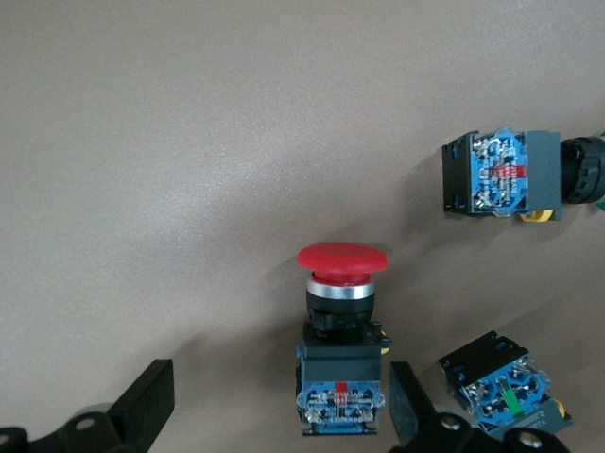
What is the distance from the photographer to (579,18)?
0.579 feet

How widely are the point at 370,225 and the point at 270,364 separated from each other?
0.08 meters

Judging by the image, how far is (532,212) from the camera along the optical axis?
161 mm

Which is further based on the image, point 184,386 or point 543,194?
point 184,386

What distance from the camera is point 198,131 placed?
0.17m

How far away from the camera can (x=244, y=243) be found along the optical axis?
0.17 meters

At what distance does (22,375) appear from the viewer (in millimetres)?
172

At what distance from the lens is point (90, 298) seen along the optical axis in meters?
0.17

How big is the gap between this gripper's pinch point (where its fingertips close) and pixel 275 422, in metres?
0.04

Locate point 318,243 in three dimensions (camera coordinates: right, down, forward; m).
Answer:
(0.006, 0.006, 0.176)

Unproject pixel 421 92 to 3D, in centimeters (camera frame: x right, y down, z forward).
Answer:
(5.5, -6.7, 17.5)

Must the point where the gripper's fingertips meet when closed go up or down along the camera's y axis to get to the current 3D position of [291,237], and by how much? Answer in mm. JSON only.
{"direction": "up", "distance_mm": 59}

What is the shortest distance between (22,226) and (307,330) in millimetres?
141

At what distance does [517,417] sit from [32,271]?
0.23 m

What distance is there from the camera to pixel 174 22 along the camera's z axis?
16.7 cm

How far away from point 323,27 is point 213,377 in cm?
17.5

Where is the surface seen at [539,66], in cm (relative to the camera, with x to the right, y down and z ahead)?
(11.4, -8.0, 17.7)

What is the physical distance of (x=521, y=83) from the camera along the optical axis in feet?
0.58

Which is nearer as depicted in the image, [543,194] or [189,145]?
[543,194]

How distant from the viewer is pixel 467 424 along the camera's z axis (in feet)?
0.34

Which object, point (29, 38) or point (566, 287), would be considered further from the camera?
point (566, 287)

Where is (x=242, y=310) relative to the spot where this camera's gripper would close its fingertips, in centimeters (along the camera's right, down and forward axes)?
(-2.0, -2.4, 1.2)

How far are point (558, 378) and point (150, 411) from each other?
7.69 inches

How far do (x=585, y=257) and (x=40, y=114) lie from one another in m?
0.27

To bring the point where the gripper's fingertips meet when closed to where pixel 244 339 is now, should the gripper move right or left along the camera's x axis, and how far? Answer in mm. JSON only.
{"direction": "left", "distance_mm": 19}
